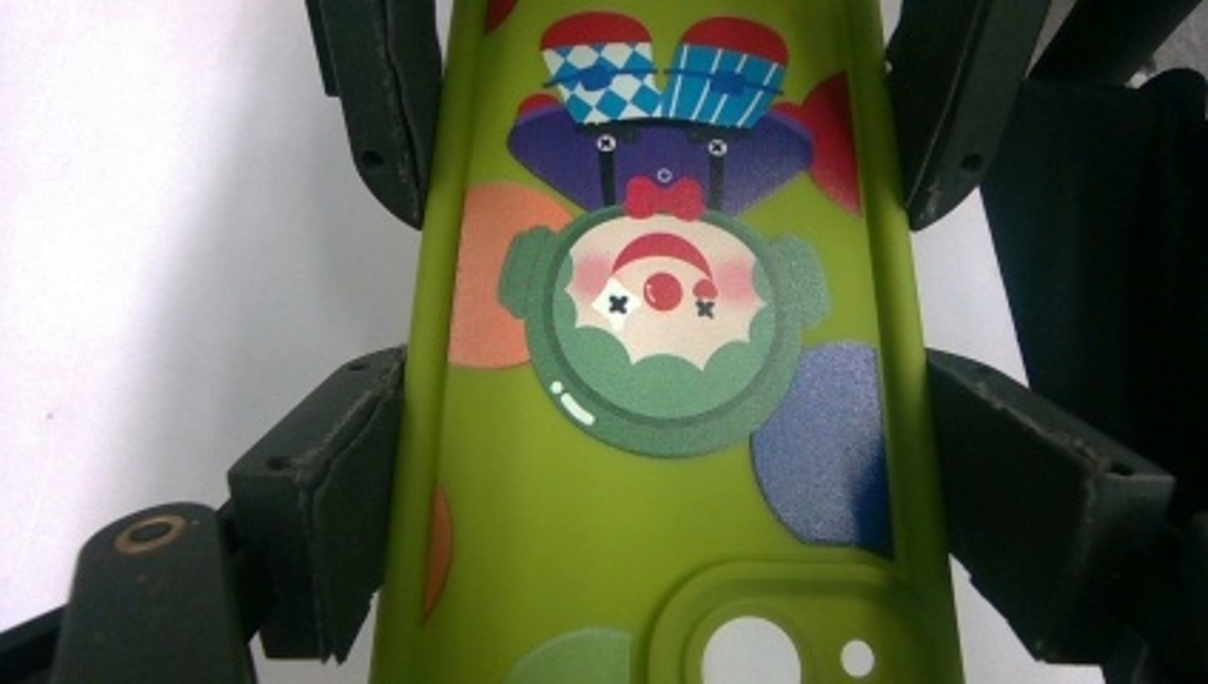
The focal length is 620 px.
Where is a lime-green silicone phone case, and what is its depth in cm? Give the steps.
Position in the image: (668, 520)
Endpoints: (411, 342), (918, 342)
Size in pixels = 918 − 411 = 507 px
Physical size ≈ 6.7 cm
Depth = focal length × physical size / size in pixels = 620 × 6.7 / 507 = 8.2 cm
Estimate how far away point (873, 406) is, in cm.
8.1
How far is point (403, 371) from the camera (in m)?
0.080
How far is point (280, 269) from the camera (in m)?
0.170
